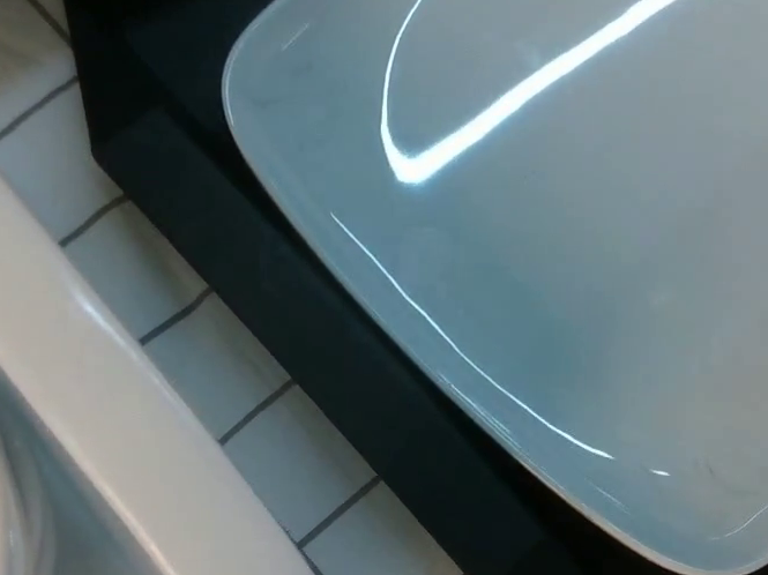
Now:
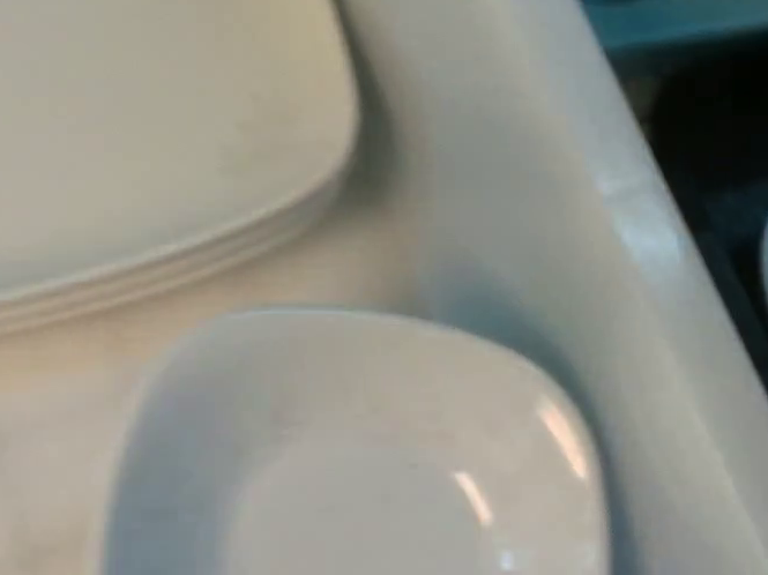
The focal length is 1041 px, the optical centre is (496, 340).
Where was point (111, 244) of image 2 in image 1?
out of view
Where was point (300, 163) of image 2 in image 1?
out of view
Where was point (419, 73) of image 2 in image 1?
out of view
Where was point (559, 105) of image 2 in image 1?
out of view
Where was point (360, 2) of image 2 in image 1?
out of view
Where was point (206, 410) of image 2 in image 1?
out of view
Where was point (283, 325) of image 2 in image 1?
out of view
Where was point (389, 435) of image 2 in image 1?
out of view
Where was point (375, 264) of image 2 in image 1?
out of view
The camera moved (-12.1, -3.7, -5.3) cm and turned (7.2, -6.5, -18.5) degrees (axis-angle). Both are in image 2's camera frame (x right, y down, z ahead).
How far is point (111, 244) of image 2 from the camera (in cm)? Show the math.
Match in image 1: out of view, so can't triangulate
Depth by eye ≈ 31.9 cm
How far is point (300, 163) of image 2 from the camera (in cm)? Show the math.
Match in image 1: out of view, so can't triangulate
Depth by eye ≈ 33.4 cm
